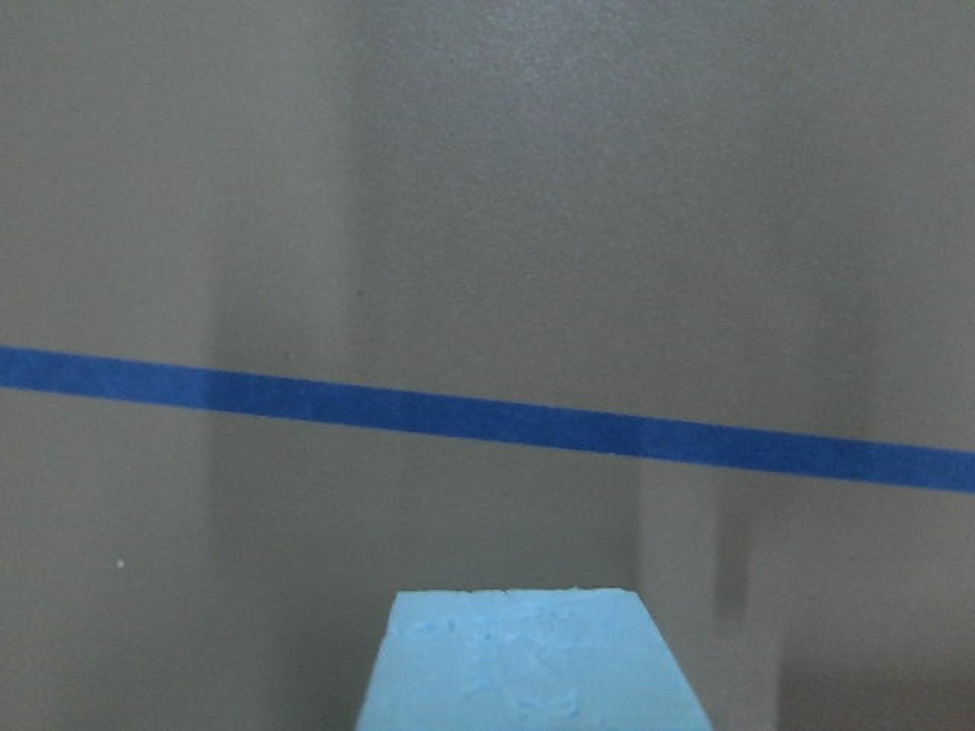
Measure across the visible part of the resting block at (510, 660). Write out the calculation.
True size ≈ 5.6 cm
Endpoints: (378, 660), (674, 660)
Size in pixels = 674 - 378 = 296 px
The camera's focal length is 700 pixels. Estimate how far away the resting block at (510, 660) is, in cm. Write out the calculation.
Depth = focal length * true size / size in pixels = 700 * 5.6 / 296 = 13.2 cm
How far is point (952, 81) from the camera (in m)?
0.16
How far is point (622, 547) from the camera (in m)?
0.17
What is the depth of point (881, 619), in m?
0.18
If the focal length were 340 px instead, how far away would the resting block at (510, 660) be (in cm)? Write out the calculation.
Depth = focal length * true size / size in pixels = 340 * 5.6 / 296 = 6.4 cm
